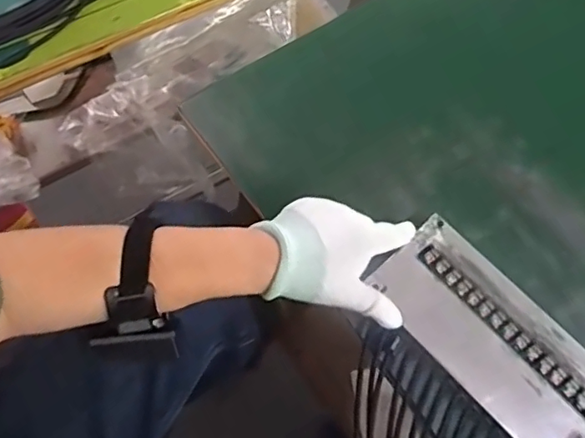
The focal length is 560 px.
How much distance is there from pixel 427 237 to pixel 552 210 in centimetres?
12.8

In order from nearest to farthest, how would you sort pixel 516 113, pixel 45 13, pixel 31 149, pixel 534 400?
pixel 534 400
pixel 45 13
pixel 516 113
pixel 31 149

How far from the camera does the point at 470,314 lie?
1.541ft

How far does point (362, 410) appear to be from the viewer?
1.477ft

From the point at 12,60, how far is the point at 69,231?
212 millimetres

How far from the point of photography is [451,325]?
18.34 inches

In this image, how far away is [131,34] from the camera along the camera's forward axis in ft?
1.768

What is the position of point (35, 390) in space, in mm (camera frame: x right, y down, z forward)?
(-229, 152, 489)

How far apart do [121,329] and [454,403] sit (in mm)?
263

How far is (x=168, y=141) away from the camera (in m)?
0.899

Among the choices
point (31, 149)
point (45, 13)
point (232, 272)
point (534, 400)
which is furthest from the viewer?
point (31, 149)

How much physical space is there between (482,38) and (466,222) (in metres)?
0.266

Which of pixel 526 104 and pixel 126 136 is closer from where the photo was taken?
pixel 526 104

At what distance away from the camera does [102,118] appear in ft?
2.833

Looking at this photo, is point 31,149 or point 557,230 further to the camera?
point 31,149

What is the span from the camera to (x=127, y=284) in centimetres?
39.9

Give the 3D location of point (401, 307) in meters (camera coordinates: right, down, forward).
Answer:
(0.086, 0.070, 0.468)

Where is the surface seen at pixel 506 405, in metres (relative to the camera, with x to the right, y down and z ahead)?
(0.159, 0.140, 0.453)

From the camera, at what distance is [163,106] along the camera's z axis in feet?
3.030

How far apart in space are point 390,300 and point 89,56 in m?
0.361

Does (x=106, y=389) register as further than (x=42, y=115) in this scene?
No

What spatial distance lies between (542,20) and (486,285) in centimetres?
35.3

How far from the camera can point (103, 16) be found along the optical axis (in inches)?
21.15
